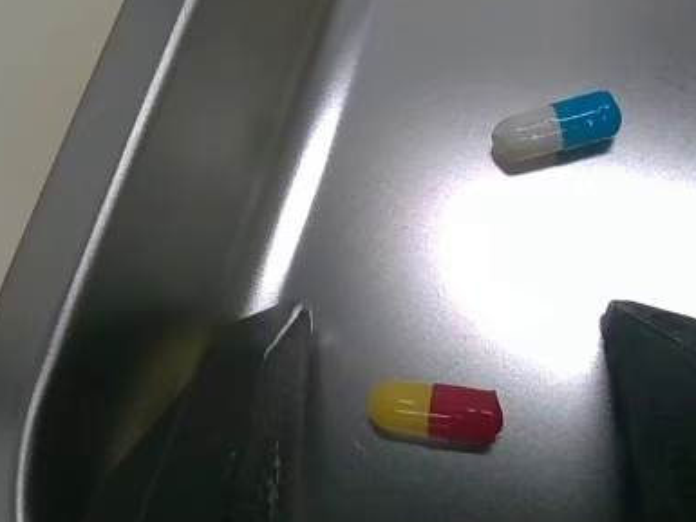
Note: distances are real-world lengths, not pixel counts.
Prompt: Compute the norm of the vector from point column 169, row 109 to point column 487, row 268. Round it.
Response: About 5 centimetres.

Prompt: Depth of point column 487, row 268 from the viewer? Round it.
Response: About 11 centimetres.

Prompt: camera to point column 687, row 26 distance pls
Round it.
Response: About 11 centimetres.

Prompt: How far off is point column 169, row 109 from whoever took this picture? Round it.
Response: About 9 centimetres.

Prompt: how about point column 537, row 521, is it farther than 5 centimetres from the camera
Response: Yes.

